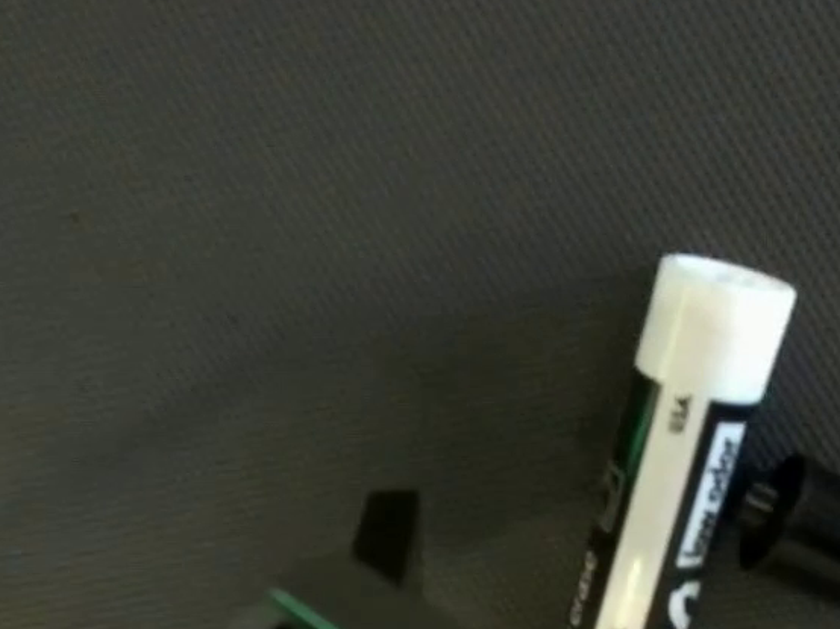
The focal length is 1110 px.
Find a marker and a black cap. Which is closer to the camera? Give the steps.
Marker: pixel (719, 308), depth ≈ 13.9 cm
Black cap: pixel (827, 538), depth ≈ 16.0 cm
Compare the depths: 13.9 < 16.0
Closer: marker
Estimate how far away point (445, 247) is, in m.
0.161
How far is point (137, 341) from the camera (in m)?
0.169
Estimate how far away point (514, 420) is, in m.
0.166
